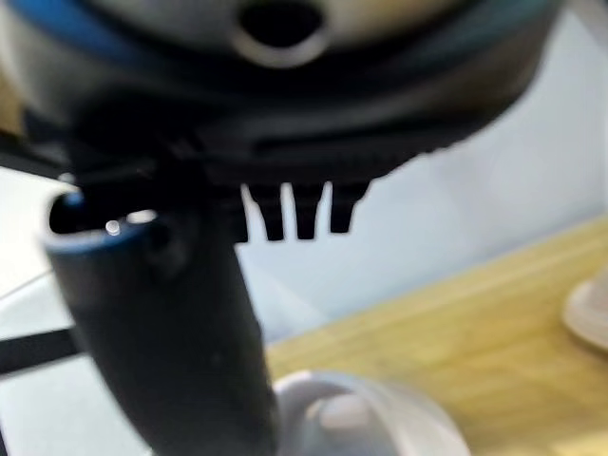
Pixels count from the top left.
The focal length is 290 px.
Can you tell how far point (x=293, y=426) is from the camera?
16.4 centimetres
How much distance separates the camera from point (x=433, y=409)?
15.3 centimetres
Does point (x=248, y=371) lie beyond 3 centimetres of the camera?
yes
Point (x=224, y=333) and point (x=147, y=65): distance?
5.1 centimetres
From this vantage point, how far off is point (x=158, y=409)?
6.7 centimetres
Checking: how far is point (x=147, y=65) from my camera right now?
4.1 centimetres
